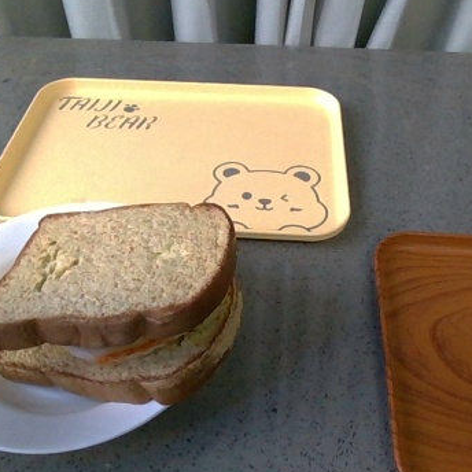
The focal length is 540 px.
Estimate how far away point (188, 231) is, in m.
0.323
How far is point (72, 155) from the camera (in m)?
0.530
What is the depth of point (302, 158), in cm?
52.2
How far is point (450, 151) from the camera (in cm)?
52.5
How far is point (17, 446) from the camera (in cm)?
31.4
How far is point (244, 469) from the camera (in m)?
0.317
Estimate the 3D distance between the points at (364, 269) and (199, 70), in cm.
34.7
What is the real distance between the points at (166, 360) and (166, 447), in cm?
5.9
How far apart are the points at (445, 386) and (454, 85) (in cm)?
40.8
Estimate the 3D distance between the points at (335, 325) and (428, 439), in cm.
9.9
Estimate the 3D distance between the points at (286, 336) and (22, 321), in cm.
17.3
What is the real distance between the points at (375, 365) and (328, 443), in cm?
6.6
